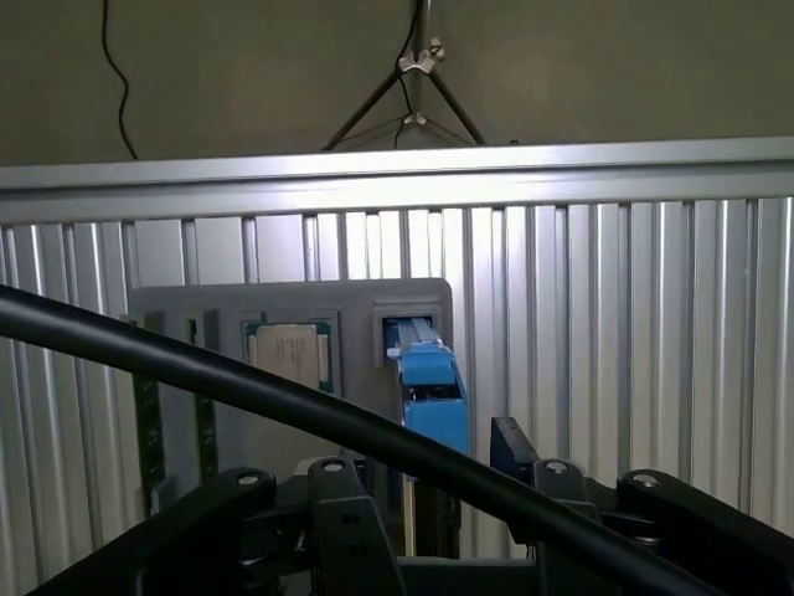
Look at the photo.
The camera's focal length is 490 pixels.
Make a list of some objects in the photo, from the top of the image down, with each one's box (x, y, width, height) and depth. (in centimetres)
1. metal tripod stand: [323, 0, 163, 151]; 73.8 cm
2. blue connector: [385, 318, 85, 136]; 15.8 cm

